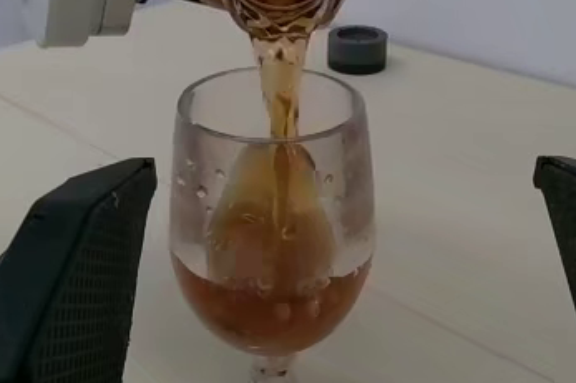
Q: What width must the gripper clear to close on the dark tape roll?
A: around 6.1 centimeters
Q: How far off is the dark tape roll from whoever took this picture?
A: around 68.4 centimeters
